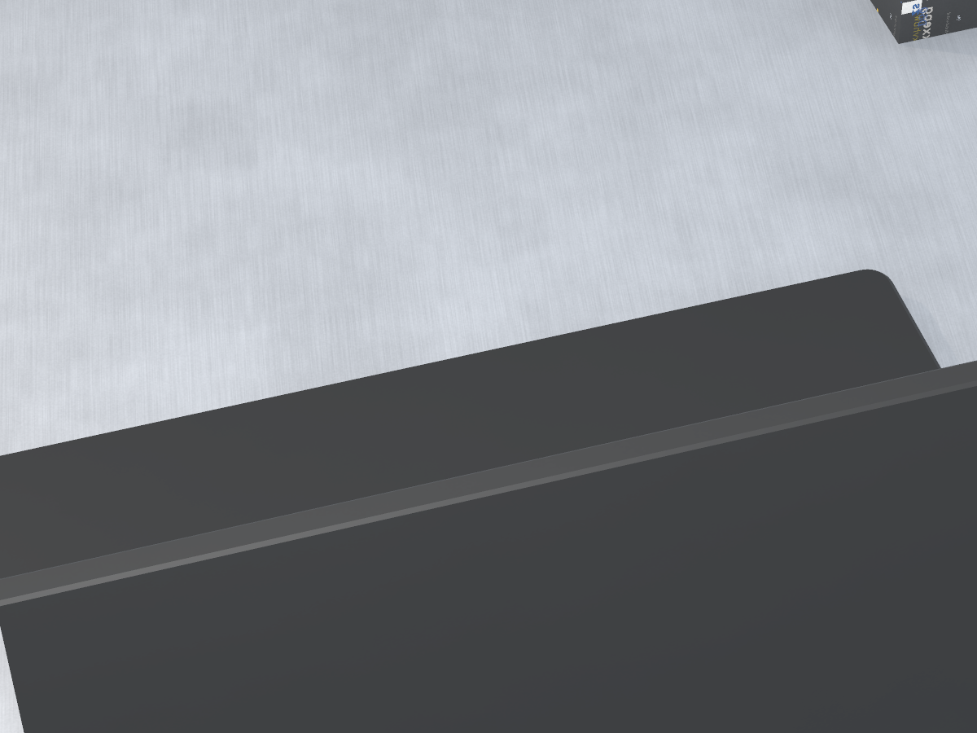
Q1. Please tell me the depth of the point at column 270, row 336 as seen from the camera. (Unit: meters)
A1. 1.061

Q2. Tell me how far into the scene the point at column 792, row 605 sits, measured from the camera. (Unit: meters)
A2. 0.784

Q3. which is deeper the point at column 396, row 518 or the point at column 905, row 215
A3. point at column 905, row 215

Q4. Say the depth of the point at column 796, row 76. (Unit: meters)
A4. 1.162

